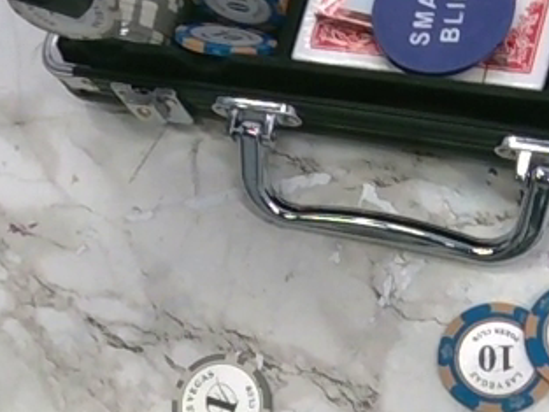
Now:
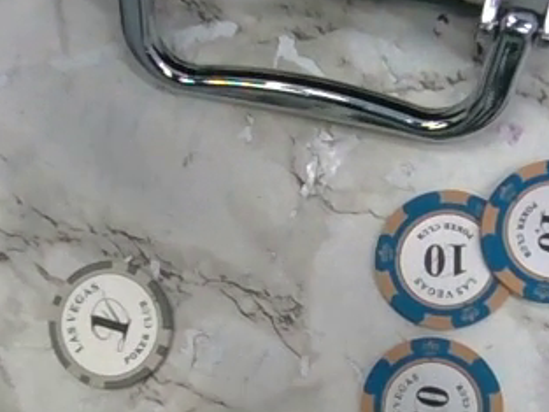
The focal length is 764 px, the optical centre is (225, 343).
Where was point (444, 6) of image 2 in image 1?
[493, 162]
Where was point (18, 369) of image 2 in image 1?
out of view
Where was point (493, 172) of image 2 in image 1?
[535, 288]
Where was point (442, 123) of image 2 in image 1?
[489, 250]
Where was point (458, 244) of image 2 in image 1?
[506, 345]
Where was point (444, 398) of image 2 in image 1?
out of view
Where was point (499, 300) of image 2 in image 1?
[541, 392]
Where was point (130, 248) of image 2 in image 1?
[240, 344]
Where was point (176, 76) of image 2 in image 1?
[282, 213]
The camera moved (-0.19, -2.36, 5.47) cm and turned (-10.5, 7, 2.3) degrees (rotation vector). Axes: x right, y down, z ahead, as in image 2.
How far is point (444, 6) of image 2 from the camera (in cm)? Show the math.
In image 1: (493, 162)
Lens distortion: small
Without the rotation = (493, 162) rotated by (10.5, -7, -2.3) degrees = (395, 6)
Parallax in x = 395 - 444 = -49 px
Pixels from centre = 395 - 225 = 170 px
Depth = (focal length · move right - pixels from centre · move ahead) / parallax = (764 · (-0.19) - 170 · 5.47) / (-49) = (-145.16 - 929.9) / (-49) = -1075.06 / (-49) = 21.9 cm
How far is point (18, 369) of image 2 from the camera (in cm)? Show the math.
In image 1: out of view, so can't triangulate
Estimated depth ≈ 24.7 cm
